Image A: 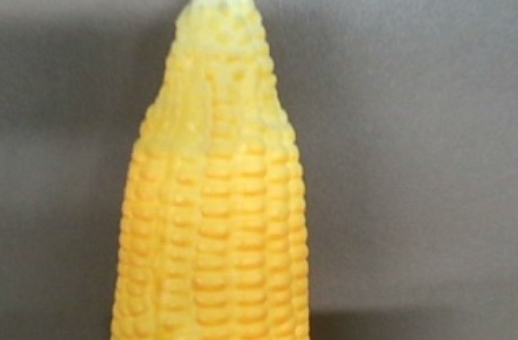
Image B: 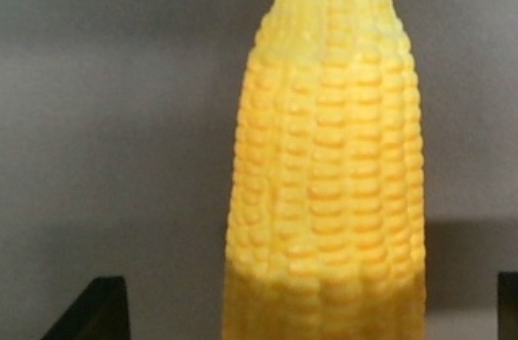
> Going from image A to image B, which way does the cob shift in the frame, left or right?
right
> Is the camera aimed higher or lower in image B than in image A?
lower
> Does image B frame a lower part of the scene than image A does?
yes
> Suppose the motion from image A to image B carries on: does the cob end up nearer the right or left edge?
right
